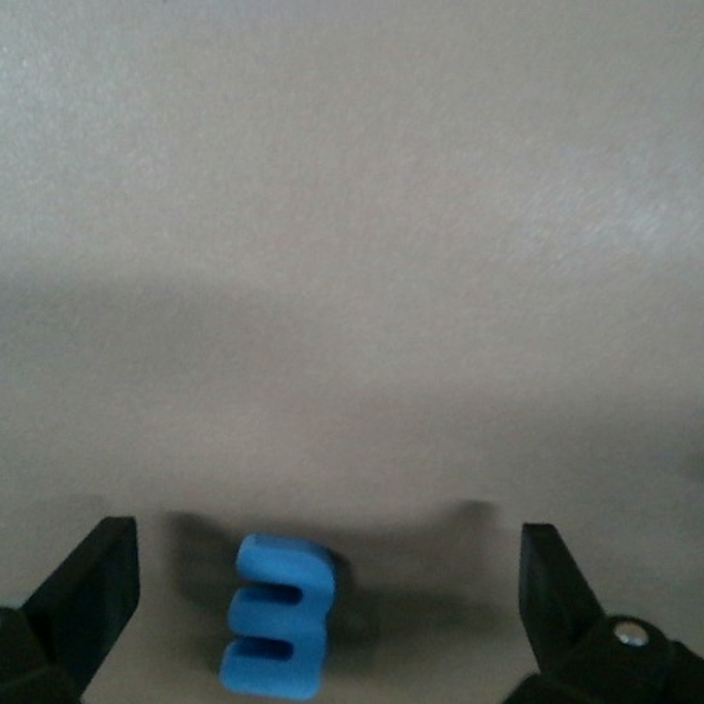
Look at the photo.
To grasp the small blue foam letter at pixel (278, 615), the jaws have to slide left.
